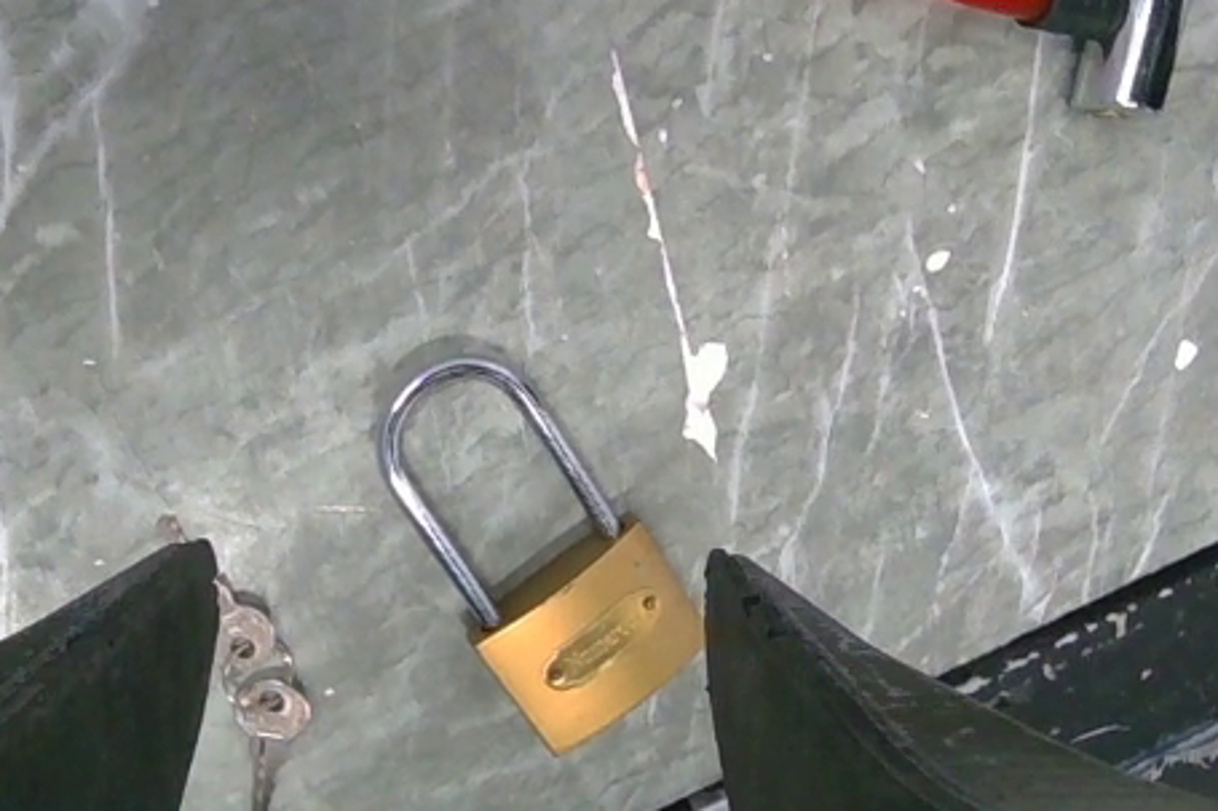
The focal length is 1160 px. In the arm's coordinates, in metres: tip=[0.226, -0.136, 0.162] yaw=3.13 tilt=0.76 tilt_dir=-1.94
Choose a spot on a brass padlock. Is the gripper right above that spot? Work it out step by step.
Brass padlock: at (587, 635)
Spot straight below the gripper: (287, 400)
Gap right in the image: about 0.077 m
Gap up in the image: about -0.066 m
Image right, in the arm's axes = (cos(yaw), sin(yaw)) = (cos(3.13), sin(3.13)) = (-1.000, 0.012)
Image up, in the arm's axes = (-sin(yaw), cos(yaw)) = (-0.012, -1.000)
Move = gap right * image right + gap up * image up = 0.077 * (-1.000, 0.012) + (-0.066) * (-0.012, -1.000) = (-0.076, 0.067) m
Target = tip + move = (0.226, -0.136) + (-0.076, 0.067) = (0.150, -0.069) m
Distance to move = sqrt((-0.076)^2 + 0.067^2) = 0.101 m
Lined up (within 0.02 m)? 0.101 >= 0.02, so no
